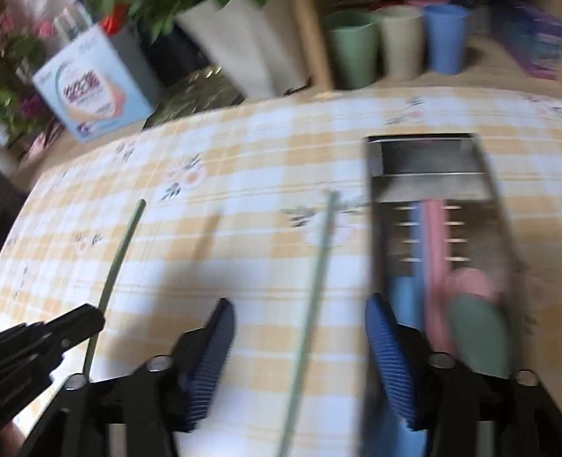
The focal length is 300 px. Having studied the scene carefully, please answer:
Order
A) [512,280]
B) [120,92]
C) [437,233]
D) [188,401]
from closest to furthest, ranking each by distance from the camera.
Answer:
1. [188,401]
2. [512,280]
3. [437,233]
4. [120,92]

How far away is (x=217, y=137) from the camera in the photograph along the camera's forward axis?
365 mm

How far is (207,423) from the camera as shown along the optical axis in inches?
6.95

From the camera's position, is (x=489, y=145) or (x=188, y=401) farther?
(x=489, y=145)

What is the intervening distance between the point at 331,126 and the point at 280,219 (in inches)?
5.07

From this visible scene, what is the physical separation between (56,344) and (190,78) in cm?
60.7

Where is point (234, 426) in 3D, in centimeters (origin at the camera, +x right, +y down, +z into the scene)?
(-3.4, 13.5, 17.2)

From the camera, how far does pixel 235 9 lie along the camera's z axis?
11.06 inches

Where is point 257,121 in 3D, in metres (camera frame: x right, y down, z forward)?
(-0.030, -0.133, 0.358)

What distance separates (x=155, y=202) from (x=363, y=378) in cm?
28.3

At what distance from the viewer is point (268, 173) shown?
0.298m

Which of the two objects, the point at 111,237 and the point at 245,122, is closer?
the point at 111,237

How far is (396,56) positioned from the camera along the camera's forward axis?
346 millimetres

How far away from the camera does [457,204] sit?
21.6 cm

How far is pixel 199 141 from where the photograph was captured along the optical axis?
37.2 centimetres

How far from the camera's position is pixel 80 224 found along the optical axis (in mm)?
362

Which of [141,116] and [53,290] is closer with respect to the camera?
[53,290]

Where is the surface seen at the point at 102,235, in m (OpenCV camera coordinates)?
(-0.223, 0.008, 0.328)

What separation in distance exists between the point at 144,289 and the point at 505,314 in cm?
28.9

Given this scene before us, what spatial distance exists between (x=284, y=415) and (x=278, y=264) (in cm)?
11.5

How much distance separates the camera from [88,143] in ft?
1.984

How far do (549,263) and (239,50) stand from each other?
413mm

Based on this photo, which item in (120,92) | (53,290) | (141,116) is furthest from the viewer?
(141,116)
